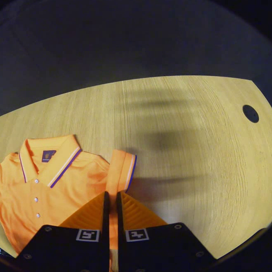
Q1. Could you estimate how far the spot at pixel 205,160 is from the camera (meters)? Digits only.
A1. 0.19

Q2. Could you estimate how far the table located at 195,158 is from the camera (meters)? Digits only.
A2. 0.19

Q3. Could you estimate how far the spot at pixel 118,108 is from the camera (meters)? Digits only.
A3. 0.26

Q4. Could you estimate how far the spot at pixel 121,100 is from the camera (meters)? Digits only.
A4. 0.27

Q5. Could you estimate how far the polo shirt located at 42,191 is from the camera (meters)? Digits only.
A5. 0.19

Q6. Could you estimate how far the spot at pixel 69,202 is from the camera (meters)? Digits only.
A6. 0.18

